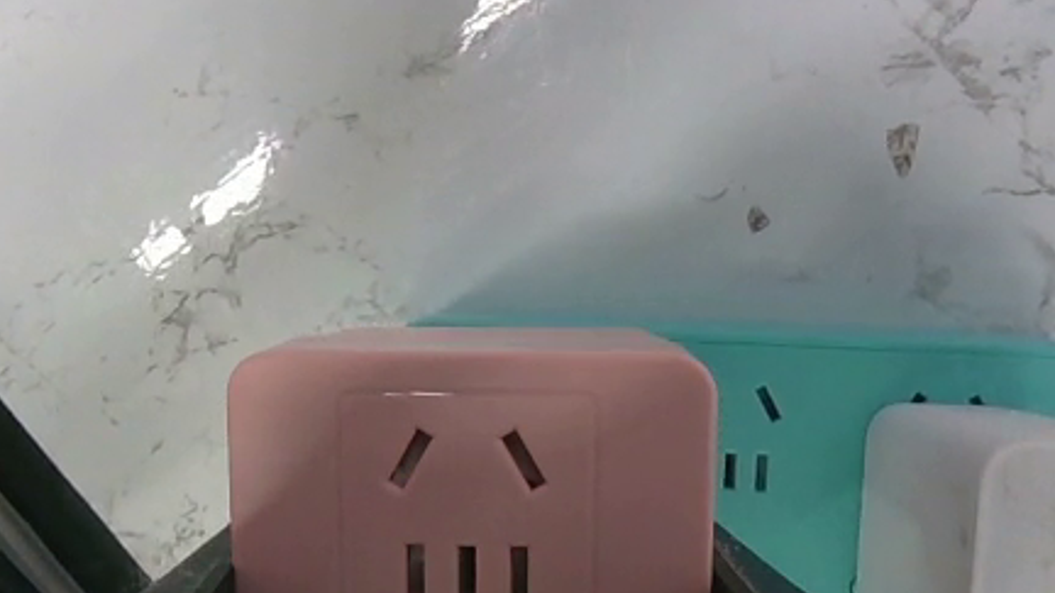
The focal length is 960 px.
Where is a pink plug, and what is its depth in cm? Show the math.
Position in the image: (474, 508)
Edge pixels: (238, 574), (709, 574)
Span in pixels = 709 - 238 = 471 px
True span ≈ 5.8 cm
Depth = focal length · true span / span in pixels = 960 · 5.8 / 471 = 11.8 cm
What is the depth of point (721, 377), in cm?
19.4
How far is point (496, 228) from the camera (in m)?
0.22
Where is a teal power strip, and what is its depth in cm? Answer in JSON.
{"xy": [804, 389], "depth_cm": 19.2}
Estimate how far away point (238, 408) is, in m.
0.12
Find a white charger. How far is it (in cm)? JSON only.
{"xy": [1026, 557], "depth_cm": 13.8}
